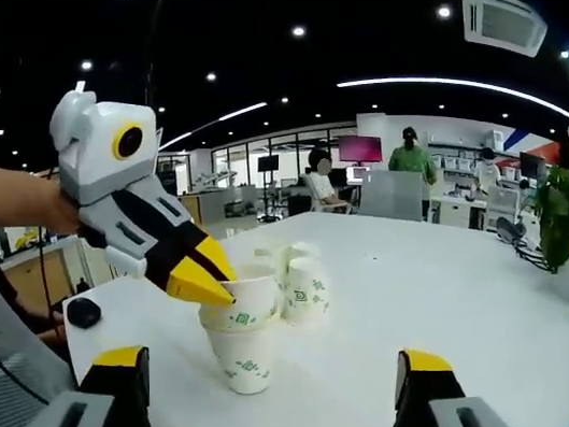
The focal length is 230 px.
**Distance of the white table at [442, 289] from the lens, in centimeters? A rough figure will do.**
34 cm

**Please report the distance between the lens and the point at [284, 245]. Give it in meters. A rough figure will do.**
0.39 m

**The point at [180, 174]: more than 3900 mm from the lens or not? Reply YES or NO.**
YES

